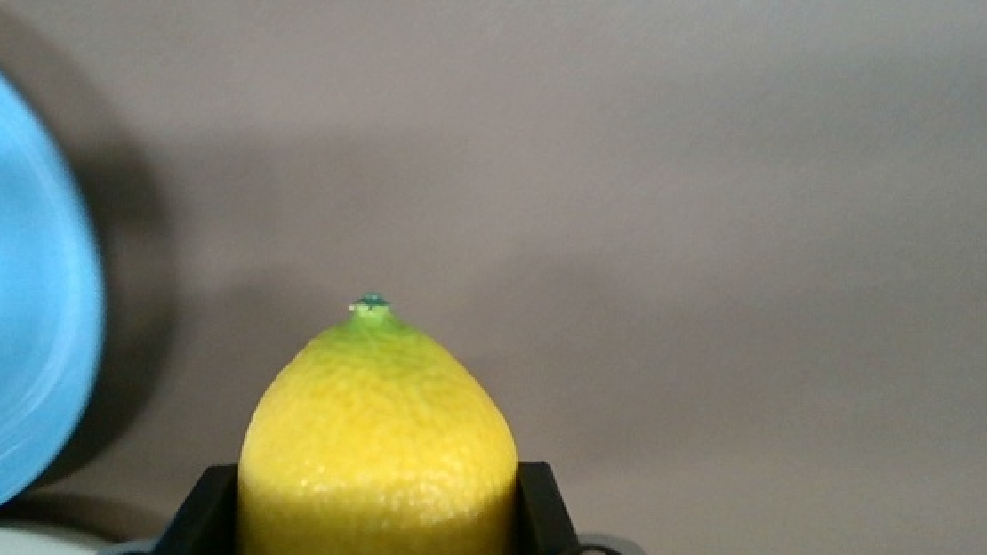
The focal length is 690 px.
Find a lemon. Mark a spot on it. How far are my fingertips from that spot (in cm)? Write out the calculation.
Where the fingertips would meet: pixel (378, 488), depth ~ 16.4 cm
Lemon: pixel (377, 465), depth ~ 12.3 cm
Ahead = object depth - fingertip depth = 12.3 - 16.4 = -4.1 cm
Right of the fingertips ~ 0.3 cm
Down from the fingertips ~ -1.9 cm
Total distance = sqrt(ahead**2 + right**2 + down**2) = sqrt((-4.1)**2 + 0.3**2 + (-1.9)**2) = 4.5 cm
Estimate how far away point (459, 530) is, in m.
0.123
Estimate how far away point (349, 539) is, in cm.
11.9
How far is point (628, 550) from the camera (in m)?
0.182
